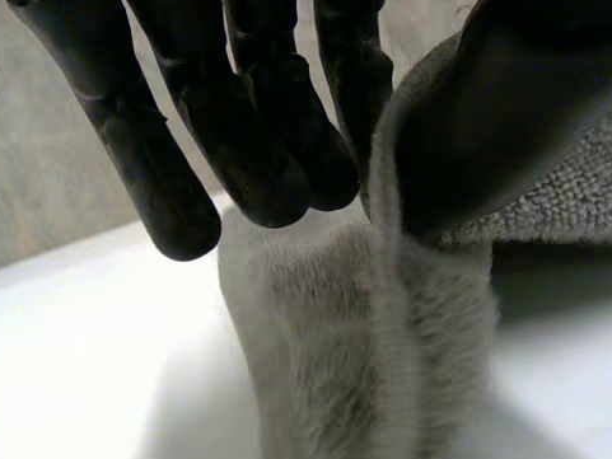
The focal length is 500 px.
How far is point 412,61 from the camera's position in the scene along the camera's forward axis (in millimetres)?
626

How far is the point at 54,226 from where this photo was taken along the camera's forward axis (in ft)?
1.987

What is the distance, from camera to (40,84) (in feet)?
1.862

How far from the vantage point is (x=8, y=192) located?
58.9 cm

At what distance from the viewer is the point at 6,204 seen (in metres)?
0.592

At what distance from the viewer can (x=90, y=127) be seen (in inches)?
23.08

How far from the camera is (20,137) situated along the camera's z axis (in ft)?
1.895

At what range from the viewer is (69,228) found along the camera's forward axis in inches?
23.97

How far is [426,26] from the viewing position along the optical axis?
619 millimetres
